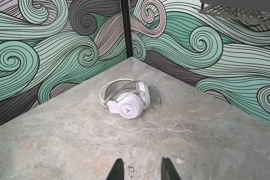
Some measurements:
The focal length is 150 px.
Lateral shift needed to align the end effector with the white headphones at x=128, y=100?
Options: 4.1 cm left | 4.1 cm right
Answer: 4.1 cm left
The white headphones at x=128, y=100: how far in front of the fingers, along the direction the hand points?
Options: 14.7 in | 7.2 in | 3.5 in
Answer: 14.7 in
